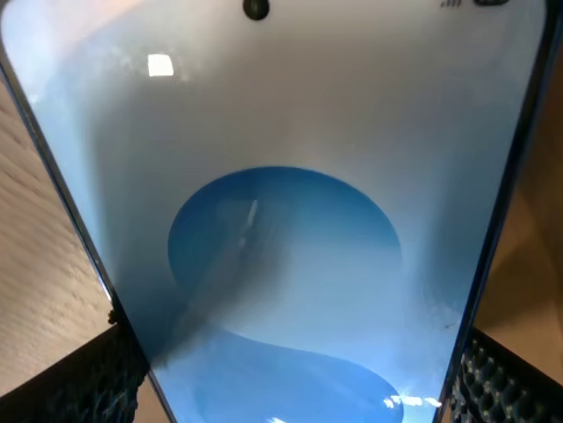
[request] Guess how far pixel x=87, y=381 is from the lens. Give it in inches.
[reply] ~3 inches.
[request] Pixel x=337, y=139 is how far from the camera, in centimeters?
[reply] ~6 centimeters.
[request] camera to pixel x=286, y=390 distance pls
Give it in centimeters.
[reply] ~9 centimeters.
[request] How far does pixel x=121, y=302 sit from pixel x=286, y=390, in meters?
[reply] ~0.04 meters.
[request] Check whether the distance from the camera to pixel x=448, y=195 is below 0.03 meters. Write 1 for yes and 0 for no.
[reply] 0
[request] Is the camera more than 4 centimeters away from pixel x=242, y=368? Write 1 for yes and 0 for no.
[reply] 1
